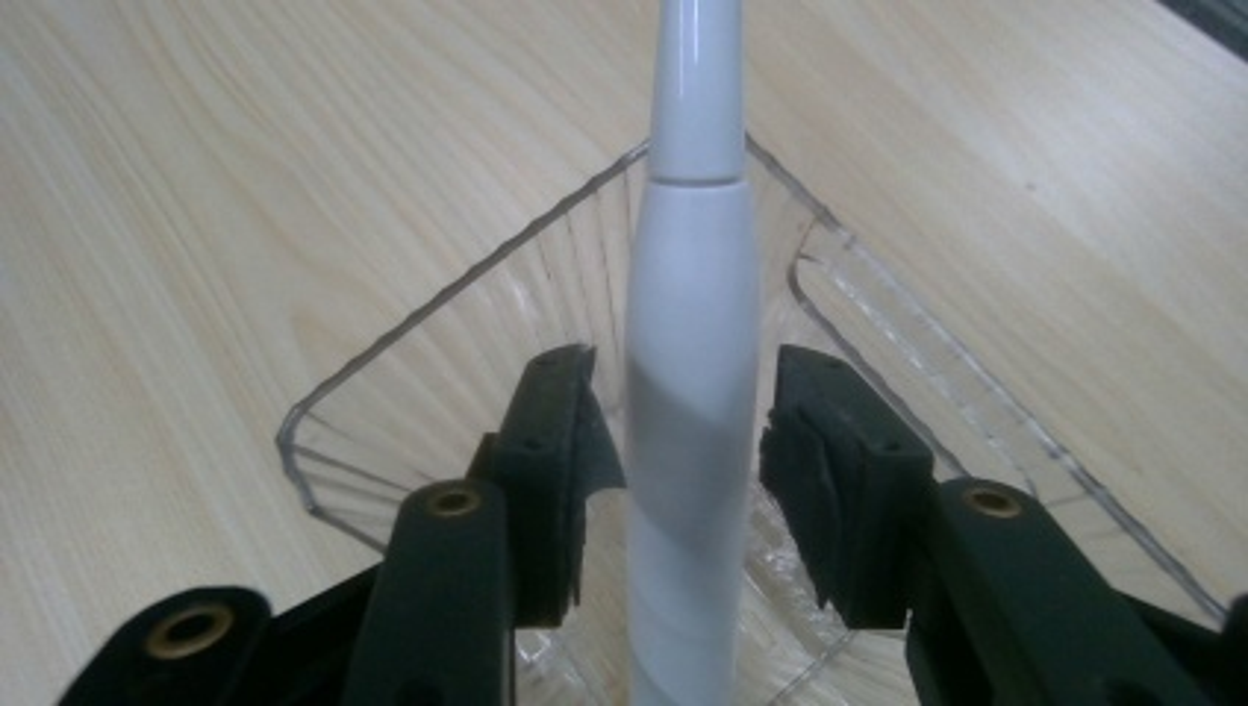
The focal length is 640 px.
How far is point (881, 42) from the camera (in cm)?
25.3
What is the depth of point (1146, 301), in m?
0.215
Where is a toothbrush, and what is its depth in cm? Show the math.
Position in the image: (690, 325)
Edge pixels: (628, 353), (757, 353)
Apparent size = 757 - 628 = 129 px
Physical size: about 1.8 cm
Depth = focal length * physical size / apparent size = 640 * 1.8 / 129 = 8.9 cm
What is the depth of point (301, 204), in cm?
23.6
